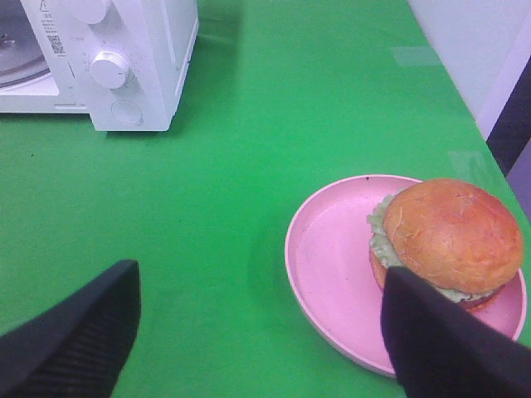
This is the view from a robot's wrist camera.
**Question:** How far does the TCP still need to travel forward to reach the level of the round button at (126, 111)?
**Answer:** 39.3 cm from the fingertips.

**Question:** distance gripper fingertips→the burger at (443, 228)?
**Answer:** Around 24.4 cm, I'd say.

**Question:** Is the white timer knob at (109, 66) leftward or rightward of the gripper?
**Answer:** Confirmed: left.

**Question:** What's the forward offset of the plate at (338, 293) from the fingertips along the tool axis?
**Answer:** 22.1 cm from the fingertips.

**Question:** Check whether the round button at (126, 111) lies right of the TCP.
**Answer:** no

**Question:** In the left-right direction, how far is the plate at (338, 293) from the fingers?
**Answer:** About 7.2 cm right, I think.

